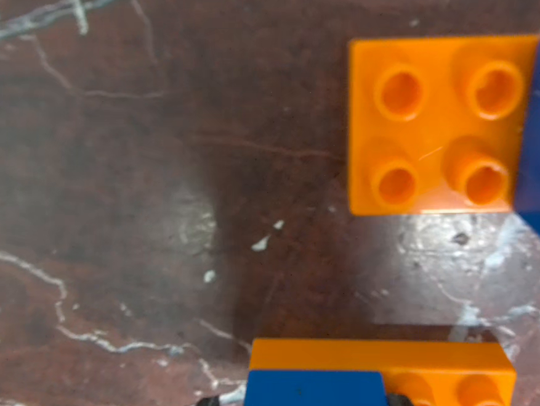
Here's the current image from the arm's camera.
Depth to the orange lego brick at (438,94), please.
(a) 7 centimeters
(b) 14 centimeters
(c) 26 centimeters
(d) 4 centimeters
a

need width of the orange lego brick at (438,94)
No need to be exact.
3 centimeters.

